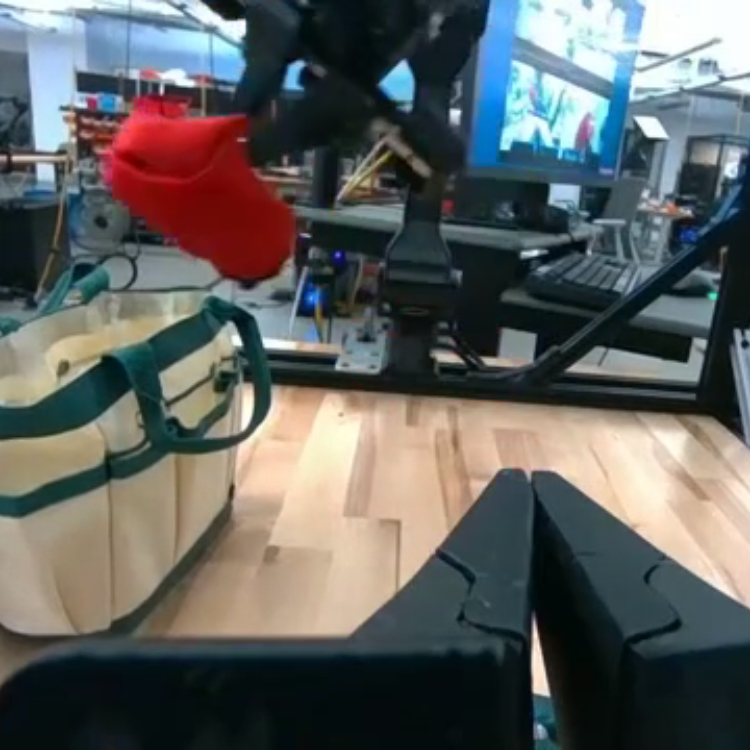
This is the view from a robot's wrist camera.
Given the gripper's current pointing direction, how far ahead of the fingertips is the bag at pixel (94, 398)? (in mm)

178

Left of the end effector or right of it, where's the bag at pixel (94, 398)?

left

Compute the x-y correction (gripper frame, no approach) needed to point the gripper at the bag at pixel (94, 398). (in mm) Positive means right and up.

-176, -53

